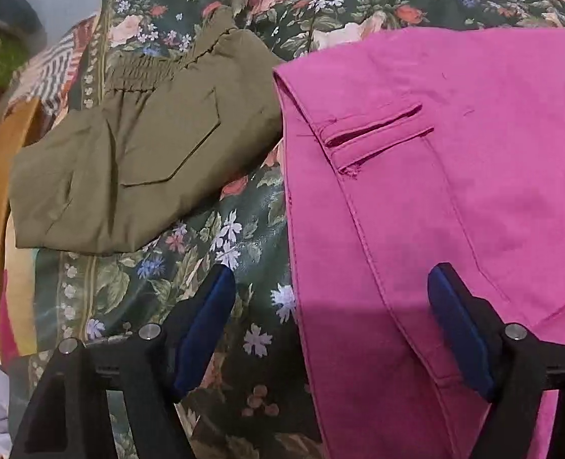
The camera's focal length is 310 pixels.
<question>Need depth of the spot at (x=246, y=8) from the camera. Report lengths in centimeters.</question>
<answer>about 30.7cm</answer>
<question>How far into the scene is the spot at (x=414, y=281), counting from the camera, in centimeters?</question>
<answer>about 10.0cm</answer>
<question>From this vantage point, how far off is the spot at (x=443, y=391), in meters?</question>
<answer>about 0.084m</answer>
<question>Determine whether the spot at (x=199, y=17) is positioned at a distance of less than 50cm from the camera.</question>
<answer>yes</answer>
